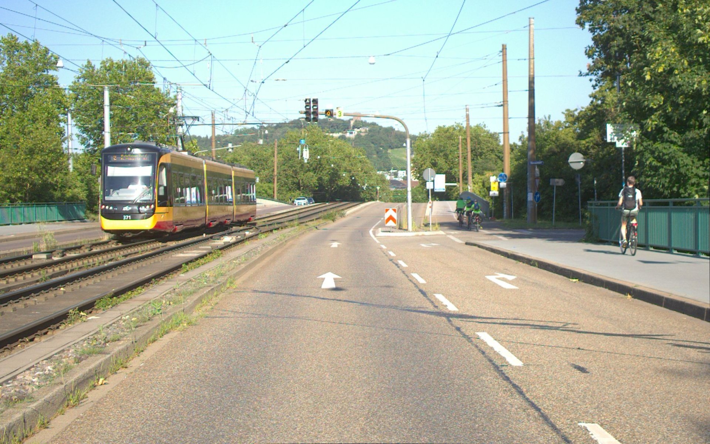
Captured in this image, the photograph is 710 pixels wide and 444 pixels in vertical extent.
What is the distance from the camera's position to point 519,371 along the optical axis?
37.3 ft

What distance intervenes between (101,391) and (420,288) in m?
12.2

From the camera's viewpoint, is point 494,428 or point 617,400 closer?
point 494,428

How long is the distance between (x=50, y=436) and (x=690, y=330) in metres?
9.02

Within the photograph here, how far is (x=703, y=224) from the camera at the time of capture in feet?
97.2

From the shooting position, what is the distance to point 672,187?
33506 millimetres

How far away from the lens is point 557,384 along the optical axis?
10.6 metres

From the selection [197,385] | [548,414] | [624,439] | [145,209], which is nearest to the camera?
[624,439]

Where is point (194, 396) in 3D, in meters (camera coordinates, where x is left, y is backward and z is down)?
(1.23, -9.87, 1.38)

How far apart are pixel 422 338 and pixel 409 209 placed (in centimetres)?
4222

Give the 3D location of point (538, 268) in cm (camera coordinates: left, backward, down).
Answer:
(-419, -2859, 115)

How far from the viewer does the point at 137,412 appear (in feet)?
30.0

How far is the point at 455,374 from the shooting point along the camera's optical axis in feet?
36.5

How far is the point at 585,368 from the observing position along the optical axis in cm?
1147

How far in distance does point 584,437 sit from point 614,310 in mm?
9661

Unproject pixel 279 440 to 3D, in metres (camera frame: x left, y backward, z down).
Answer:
(0.47, -8.03, 1.40)

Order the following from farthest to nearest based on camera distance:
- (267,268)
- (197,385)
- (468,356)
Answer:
1. (267,268)
2. (468,356)
3. (197,385)

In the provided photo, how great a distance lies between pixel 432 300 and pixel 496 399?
9.38 m

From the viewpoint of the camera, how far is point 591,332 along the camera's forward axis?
1470cm

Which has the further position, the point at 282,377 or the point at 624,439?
the point at 282,377

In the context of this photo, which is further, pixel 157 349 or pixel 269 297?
pixel 269 297

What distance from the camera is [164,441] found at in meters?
8.07

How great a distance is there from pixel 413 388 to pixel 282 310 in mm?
7559
